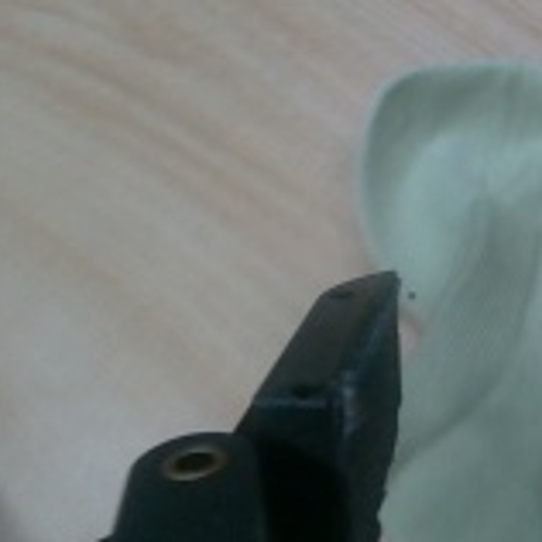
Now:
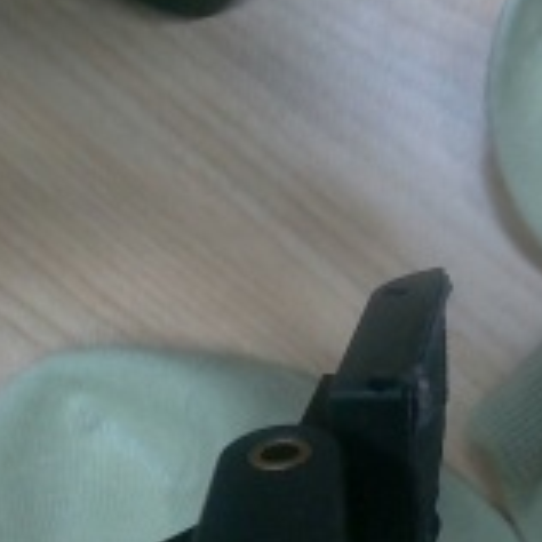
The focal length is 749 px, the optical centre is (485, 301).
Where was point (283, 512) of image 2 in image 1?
on the gripper
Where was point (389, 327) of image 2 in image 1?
on the gripper
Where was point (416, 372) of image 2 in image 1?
on the gripper
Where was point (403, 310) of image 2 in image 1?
on the gripper
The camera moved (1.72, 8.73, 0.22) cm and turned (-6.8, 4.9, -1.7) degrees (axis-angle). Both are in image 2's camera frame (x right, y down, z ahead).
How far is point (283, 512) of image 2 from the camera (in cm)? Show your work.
Same point in image 1: it moves with the camera, so can't triangulate
Depth ≈ 6.1 cm
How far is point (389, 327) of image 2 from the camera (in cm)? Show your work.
Same point in image 1: it moves with the camera, so can't triangulate
Depth ≈ 8.5 cm
